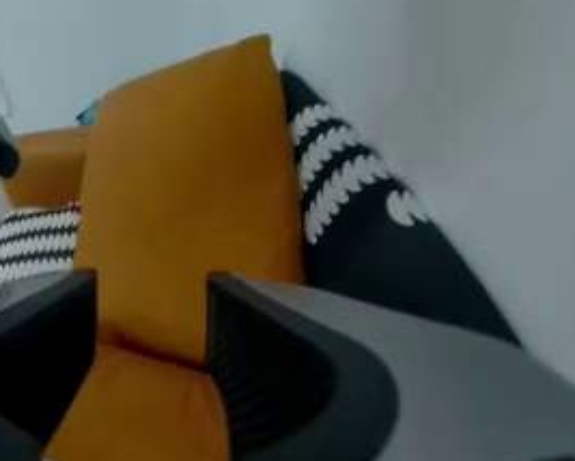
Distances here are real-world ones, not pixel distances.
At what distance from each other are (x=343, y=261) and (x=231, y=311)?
0.950 feet

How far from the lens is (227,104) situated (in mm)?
475

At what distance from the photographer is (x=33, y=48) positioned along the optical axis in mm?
814

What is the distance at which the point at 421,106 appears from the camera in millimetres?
323

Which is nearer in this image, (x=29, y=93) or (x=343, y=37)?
(x=343, y=37)

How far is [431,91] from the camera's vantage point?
11.98 inches

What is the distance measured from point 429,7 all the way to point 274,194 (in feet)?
0.92

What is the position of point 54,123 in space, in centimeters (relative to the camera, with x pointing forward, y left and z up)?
(106.8, 94.8, 40.3)

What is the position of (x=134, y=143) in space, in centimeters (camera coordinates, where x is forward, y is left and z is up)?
(45.1, 22.9, 12.7)

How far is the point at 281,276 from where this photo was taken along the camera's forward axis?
42.8cm

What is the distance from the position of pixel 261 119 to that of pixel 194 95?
4.62 inches

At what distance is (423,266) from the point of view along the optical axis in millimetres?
326

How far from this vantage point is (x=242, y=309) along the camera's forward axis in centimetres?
9.4

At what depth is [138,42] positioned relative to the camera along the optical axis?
3.124 feet

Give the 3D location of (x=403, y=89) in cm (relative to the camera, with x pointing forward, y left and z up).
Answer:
(33.6, -12.9, 13.6)

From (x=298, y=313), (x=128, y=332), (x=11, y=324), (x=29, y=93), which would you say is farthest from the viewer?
(x=29, y=93)

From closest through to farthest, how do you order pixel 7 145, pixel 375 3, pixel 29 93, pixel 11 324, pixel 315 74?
1. pixel 11 324
2. pixel 7 145
3. pixel 375 3
4. pixel 315 74
5. pixel 29 93

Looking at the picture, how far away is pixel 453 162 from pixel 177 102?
392mm

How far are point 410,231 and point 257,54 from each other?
383 millimetres

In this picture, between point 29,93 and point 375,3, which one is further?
point 29,93

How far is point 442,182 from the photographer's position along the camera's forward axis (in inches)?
12.64

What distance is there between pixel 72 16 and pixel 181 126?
0.87 metres

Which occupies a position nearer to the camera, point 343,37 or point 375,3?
point 375,3
